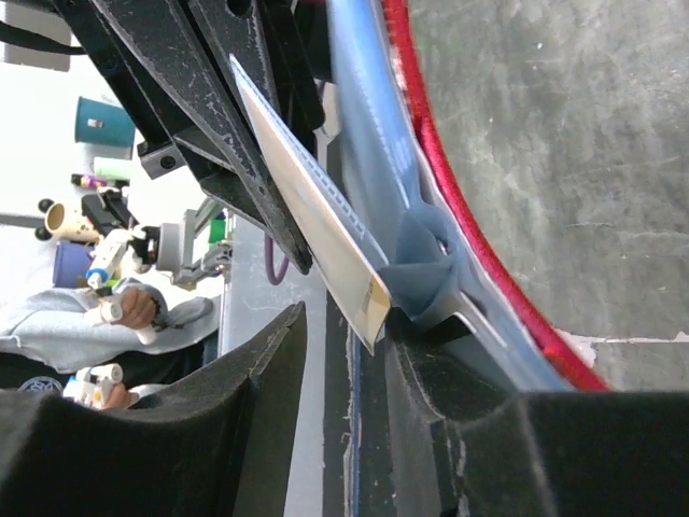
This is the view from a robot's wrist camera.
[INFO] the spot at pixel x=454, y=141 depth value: 29.2 cm
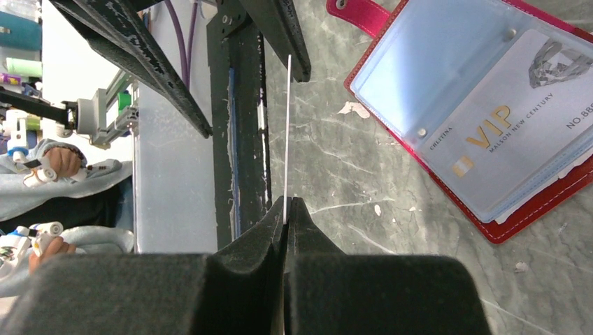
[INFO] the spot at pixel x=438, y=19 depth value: 19.1 cm
